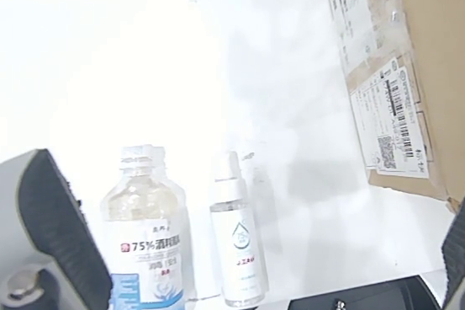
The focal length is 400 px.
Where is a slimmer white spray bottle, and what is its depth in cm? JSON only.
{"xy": [238, 250], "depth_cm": 36.0}
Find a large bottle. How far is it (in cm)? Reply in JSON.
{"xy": [141, 210], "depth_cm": 34.2}
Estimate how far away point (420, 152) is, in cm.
24.9
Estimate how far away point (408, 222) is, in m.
0.409
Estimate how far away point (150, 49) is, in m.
0.391
